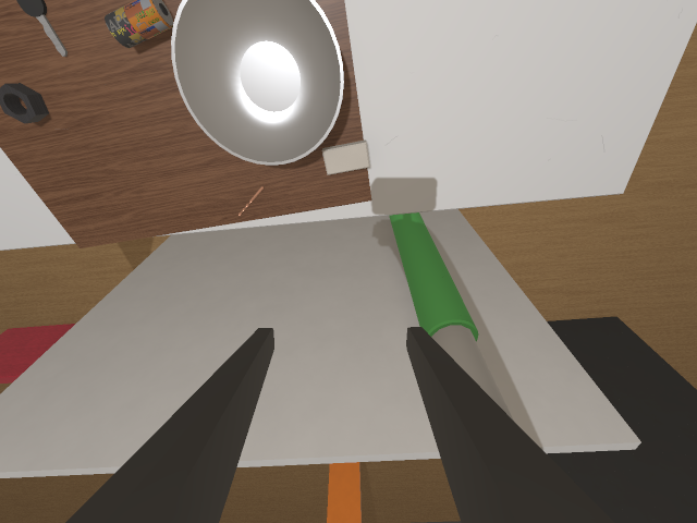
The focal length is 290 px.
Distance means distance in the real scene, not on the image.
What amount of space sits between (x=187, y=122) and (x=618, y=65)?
1.510ft

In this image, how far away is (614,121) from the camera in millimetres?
329

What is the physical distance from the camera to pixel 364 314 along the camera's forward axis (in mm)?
647

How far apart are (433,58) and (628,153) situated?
0.26 meters

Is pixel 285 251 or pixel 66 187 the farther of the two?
pixel 285 251

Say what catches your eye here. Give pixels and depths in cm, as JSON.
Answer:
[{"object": "key", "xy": [39, 14], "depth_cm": 27.5}, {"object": "bowl", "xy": [258, 75], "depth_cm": 30.1}, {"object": "block", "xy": [346, 157], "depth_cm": 33.4}, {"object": "battery", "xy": [138, 21], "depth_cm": 26.0}, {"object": "nut", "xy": [16, 107], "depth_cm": 31.4}]

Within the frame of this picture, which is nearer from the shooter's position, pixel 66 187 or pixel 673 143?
pixel 66 187

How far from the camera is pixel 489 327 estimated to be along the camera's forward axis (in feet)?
1.91

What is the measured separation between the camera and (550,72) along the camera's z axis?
30.3 centimetres

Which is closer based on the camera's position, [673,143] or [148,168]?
[148,168]

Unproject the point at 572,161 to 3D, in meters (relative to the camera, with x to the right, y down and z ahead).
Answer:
(0.270, -0.120, 0.353)

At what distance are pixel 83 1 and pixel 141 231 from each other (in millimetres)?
243

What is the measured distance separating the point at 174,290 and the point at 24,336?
5.064 feet

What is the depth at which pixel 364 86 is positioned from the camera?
1.018 feet

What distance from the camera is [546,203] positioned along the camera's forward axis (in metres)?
1.25

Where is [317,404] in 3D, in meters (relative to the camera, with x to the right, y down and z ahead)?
(-0.051, 0.236, 0.481)

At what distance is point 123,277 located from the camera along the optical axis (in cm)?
146.5

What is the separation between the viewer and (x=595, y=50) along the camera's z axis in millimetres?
293
